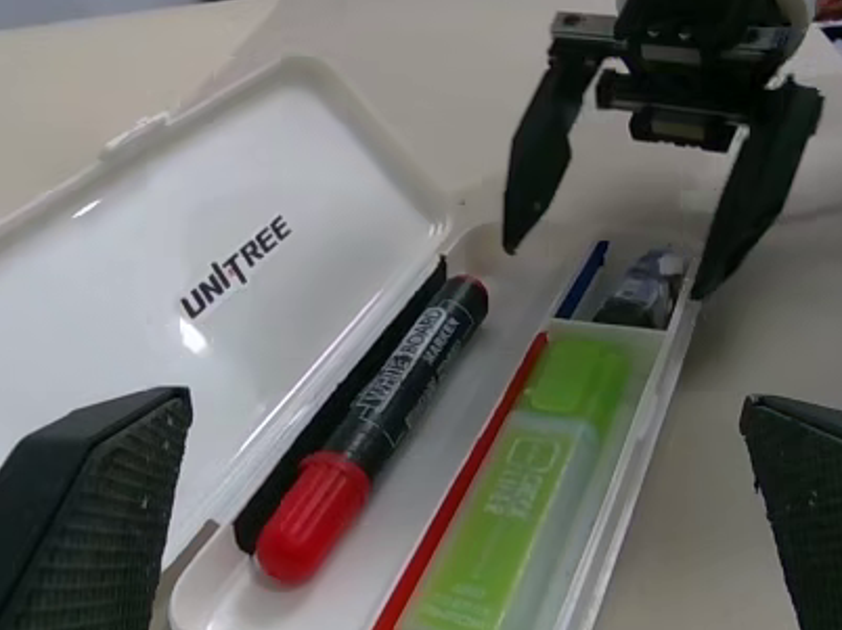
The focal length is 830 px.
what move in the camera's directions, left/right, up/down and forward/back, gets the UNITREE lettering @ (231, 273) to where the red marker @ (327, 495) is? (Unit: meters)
Right by 0.032 m, down by 0.060 m and back by 0.032 m.
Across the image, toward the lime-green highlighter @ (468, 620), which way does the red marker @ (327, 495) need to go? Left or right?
Right.
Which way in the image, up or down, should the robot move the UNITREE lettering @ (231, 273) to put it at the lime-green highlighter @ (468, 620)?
Down.
